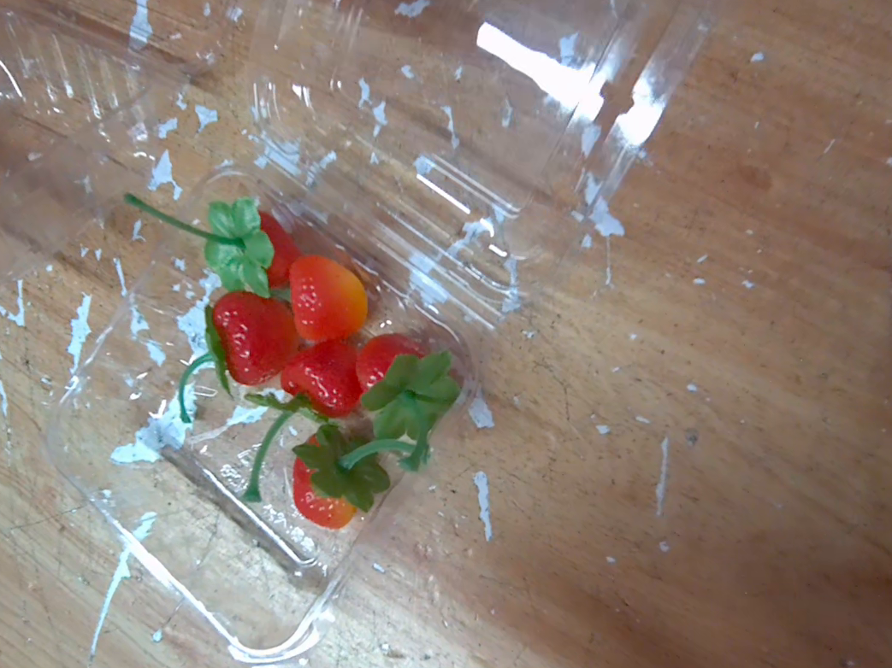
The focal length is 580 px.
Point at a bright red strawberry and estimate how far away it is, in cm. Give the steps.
Pixel: (251, 319)
Edge pixels: (223, 344), (293, 323)
Apparent size = √((293 - 223)² + (344 - 323)²) = 73 px
Real size ≈ 2.1 cm
Depth = focal length × real size / apparent size = 580 × 2.1 / 73 = 16.7 cm
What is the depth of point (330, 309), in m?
0.167
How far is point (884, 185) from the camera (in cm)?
15.7
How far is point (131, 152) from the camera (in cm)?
20.5
